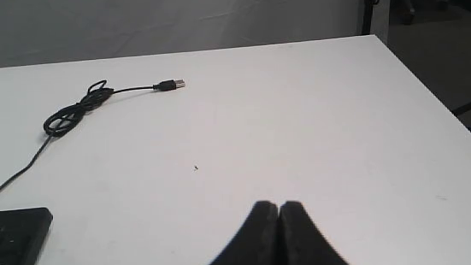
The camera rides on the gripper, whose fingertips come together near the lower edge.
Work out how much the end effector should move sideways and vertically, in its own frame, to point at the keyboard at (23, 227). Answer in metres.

Move 0.197m left and 0.112m down.

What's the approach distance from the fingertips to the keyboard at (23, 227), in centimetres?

I'd say 19.1cm.

